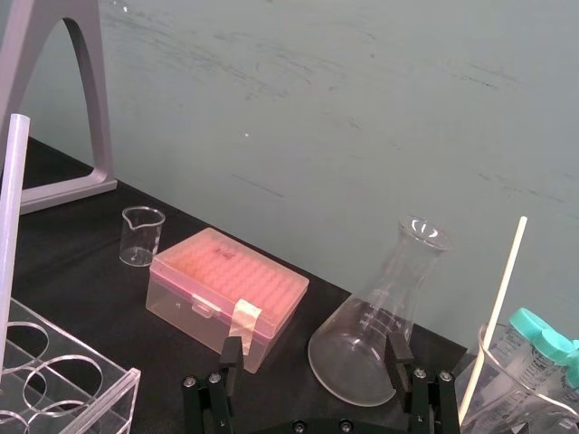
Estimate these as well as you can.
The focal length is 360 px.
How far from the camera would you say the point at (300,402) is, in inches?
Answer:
Around 10.9 inches.
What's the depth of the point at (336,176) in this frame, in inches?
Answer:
26.0 inches, roughly.
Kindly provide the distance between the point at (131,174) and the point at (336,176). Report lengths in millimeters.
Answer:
approx 481 millimeters
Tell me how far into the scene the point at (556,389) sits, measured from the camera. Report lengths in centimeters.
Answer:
Approximately 24.8 centimeters.
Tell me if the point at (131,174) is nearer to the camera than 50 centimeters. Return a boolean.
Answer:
false
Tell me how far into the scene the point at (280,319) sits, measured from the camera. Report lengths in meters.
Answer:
The camera is 0.273 meters from the point at (280,319).
